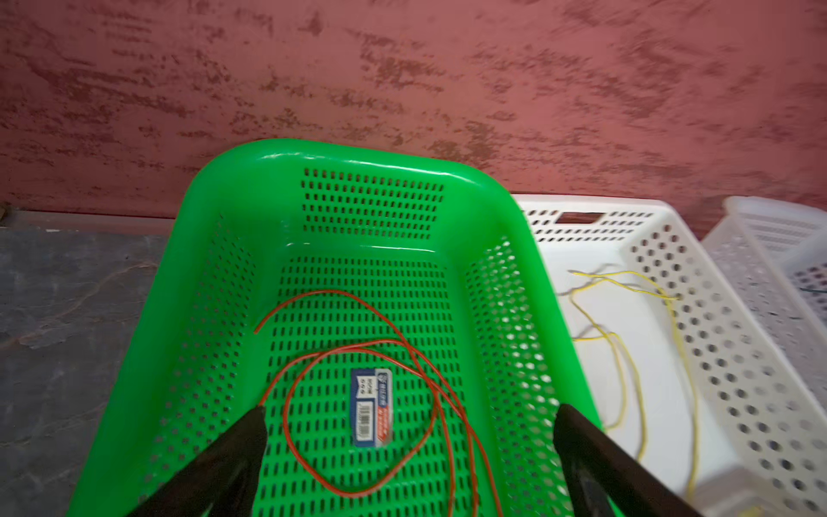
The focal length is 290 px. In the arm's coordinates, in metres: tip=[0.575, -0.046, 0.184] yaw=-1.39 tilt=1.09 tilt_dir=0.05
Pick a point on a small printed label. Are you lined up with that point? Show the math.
Small printed label: pixel (371, 406)
Where the gripper would land, going straight down: (359, 450)
Offset right in the image ≈ 0.007 m
Offset up in the image ≈ 0.028 m
Image right, in the arm's axes = (cos(yaw), sin(yaw)) = (cos(-1.39), sin(-1.39)) = (0.180, -0.984)
Image up, in the arm's axes = (-sin(yaw), cos(yaw)) = (0.984, 0.180)
Move = offset right * image right + offset up * image up = 0.007 * (0.180, -0.984) + 0.028 * (0.984, 0.180) = (0.029, -0.002) m
New position = tip + move = (0.575, -0.046) + (0.029, -0.002) = (0.604, -0.048) m
Length of the move = sqrt(0.029^2 + (-0.002)^2) = 0.029 m
Lined up (within 0.02 m)? 0.029 >= 0.02, so no
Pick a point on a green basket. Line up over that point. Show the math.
Green basket: pixel (358, 155)
Where the gripper would land, going straight down: (359, 450)
Offset right in the image ≈ -0.032 m
Offset up in the image ≈ 0.197 m
Image right, in the arm's axes = (cos(yaw), sin(yaw)) = (cos(-1.39), sin(-1.39)) = (0.180, -0.984)
Image up, in the arm's axes = (-sin(yaw), cos(yaw)) = (0.984, 0.180)
Move = offset right * image right + offset up * image up = -0.032 * (0.180, -0.984) + 0.197 * (0.984, 0.180) = (0.188, 0.067) m
New position = tip + move = (0.575, -0.046) + (0.188, 0.067) = (0.763, 0.021) m
Length of the move = sqrt(0.188^2 + 0.067^2) = 0.200 m
Already lined up (within 0.02 m)? 0.200 >= 0.02, so no
